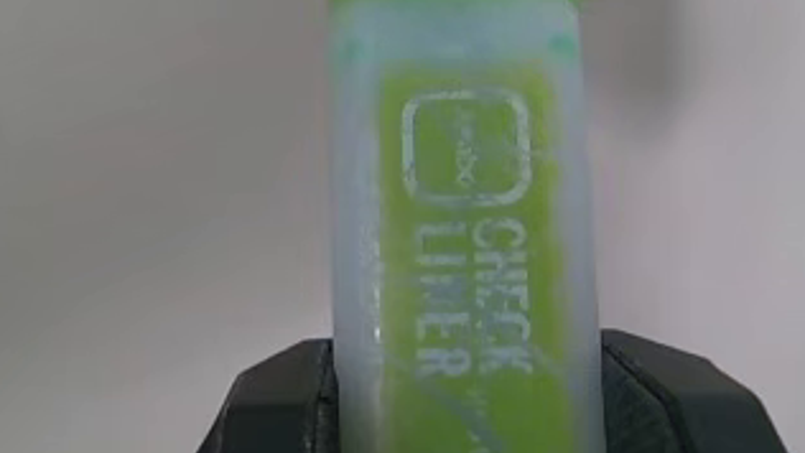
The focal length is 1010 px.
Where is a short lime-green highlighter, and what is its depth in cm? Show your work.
Location: (459, 329)
Edge pixels: (335, 288), (593, 281)
Span in pixels = √((593 - 335)² + (288 - 281)²) = 258 px
Real span ≈ 2.2 cm
Distance = focal length · real span / span in pixels = 1010 · 2.2 / 258 = 8.6 cm
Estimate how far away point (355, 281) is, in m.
0.087
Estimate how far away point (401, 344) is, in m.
0.084
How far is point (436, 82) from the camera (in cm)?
8.8
